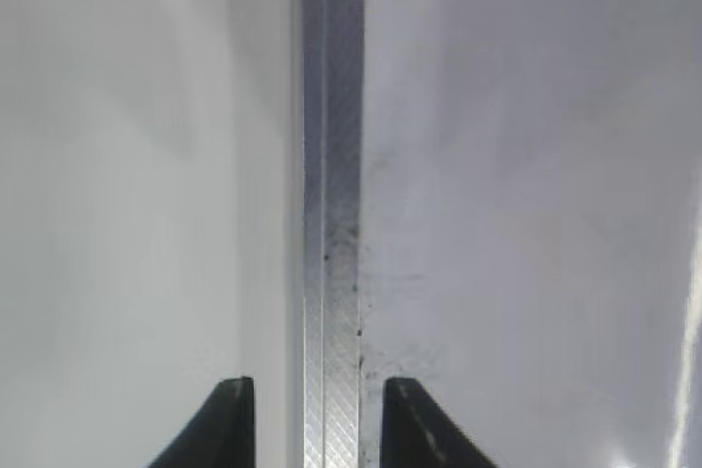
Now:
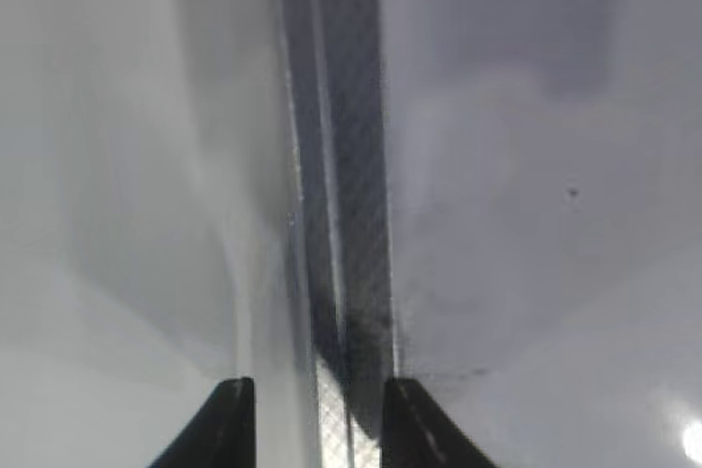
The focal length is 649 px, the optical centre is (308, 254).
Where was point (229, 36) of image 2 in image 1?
[259, 26]
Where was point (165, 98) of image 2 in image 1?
[213, 64]
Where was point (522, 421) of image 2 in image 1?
[449, 323]
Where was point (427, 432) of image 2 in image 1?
on the gripper
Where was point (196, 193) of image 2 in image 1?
[227, 134]
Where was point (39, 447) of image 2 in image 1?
[94, 318]
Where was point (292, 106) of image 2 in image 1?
[299, 77]
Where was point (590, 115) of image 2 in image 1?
[498, 100]
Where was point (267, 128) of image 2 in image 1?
[280, 92]
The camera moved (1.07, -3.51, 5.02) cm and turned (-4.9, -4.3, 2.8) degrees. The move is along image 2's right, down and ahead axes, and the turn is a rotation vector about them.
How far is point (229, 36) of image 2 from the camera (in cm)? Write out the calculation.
Match in image 1: (259, 26)
Lens distortion: small
Corrected for the turn = (259, 26) rotated by (4.9, 4.3, -2.8) degrees = (294, -36)
Shift in y = -36 - 36 = -72 px
Pixels from centre = -36 - 254 = -290 px
Depth = (focal length * move down - pixels from centre * move ahead) / shift = (649 * (-3.51) - (-290) * 5.02) / (-72) = (-2277.99 - (-1455.8)) / (-72) = -822.19 / (-72) = 11.4 cm
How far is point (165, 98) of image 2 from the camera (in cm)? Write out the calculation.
Match in image 1: (213, 64)
Lens distortion: small
Corrected for the turn = (213, 64) rotated by (4.9, 4.3, -2.8) degrees = (250, 8)
Shift in y = 8 - 98 = -90 px
Pixels from centre = 8 - 254 = -246 px
Depth = (focal length * move down - pixels from centre * move ahead) / shift = (649 * (-3.51) - (-246) * 5.02) / (-90) = (-2277.99 - (-1234.92)) / (-90) = -1043.07 / (-90) = 11.6 cm
